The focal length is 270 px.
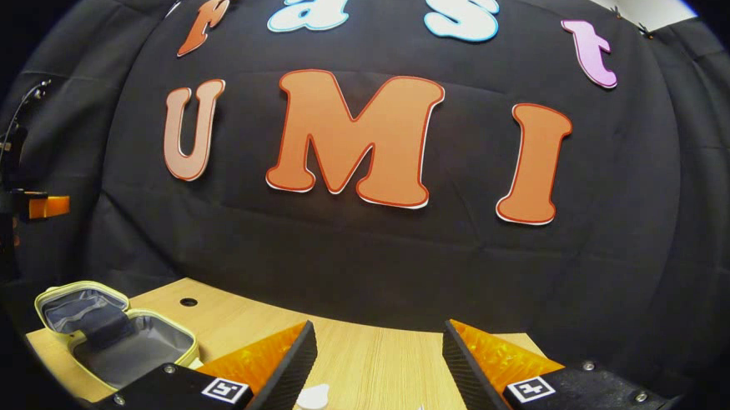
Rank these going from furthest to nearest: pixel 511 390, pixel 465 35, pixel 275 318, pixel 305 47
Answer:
pixel 275 318 > pixel 305 47 > pixel 465 35 > pixel 511 390

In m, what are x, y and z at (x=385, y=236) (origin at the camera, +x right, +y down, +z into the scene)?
(0.043, 0.077, 0.573)

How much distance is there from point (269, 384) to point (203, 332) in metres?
0.589

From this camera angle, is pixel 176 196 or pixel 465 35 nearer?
pixel 465 35

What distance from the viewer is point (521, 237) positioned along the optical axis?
0.534m

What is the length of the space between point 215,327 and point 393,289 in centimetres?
45.8

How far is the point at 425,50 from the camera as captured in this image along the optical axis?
1.618 ft

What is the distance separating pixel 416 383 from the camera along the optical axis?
417mm

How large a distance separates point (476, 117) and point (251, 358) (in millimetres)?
576

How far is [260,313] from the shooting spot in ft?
2.072

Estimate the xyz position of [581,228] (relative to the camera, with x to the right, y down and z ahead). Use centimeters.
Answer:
(54.1, 6.5, 50.6)

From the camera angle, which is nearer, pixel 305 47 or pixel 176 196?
pixel 305 47

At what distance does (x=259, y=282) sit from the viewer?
65.9 cm

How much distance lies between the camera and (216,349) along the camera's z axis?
0.429m

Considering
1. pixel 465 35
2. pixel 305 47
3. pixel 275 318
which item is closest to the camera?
pixel 465 35

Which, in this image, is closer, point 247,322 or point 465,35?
point 465,35

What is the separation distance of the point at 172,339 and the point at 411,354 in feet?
1.751

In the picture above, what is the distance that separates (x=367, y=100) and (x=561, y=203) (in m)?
0.517

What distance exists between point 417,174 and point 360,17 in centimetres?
46.7

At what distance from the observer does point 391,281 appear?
0.601 metres

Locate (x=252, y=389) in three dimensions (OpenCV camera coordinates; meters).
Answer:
(-0.044, 0.080, 0.072)

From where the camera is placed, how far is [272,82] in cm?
54.6

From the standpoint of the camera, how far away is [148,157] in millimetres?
621
